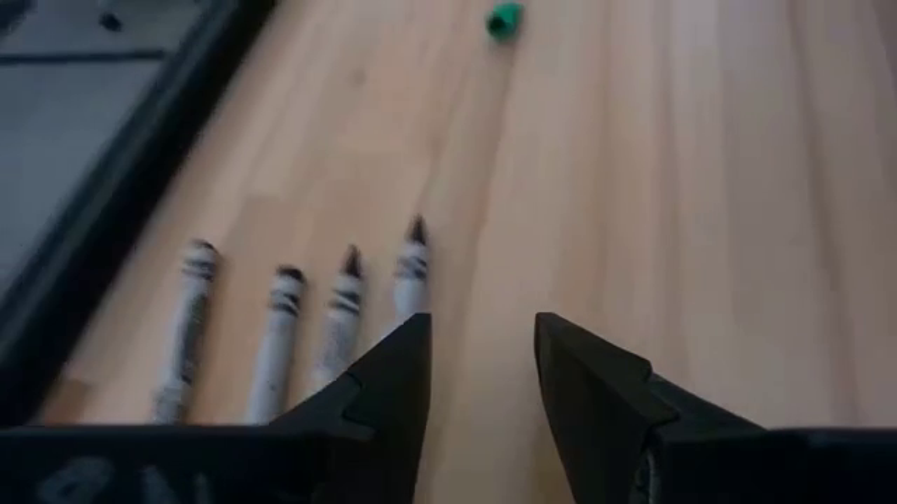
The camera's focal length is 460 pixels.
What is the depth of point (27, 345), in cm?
14.1
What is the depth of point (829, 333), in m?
0.107
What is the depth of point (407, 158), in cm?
16.2
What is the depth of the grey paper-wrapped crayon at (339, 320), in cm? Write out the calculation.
Physical span ≈ 1.0 cm
Endpoints: (325, 317), (358, 325)
Span in pixels = sqrt((358 - 325)^2 + (325 - 317)^2) = 34 px
Depth = focal length * physical span / span in pixels = 460 * 1.0 / 34 = 13.5 cm
